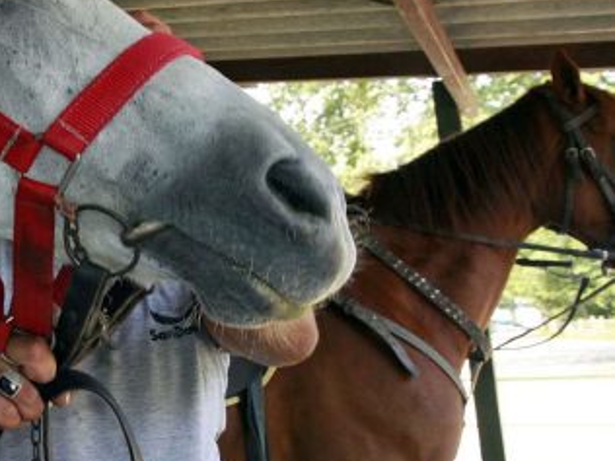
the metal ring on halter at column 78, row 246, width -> Approx. 6.6 cm
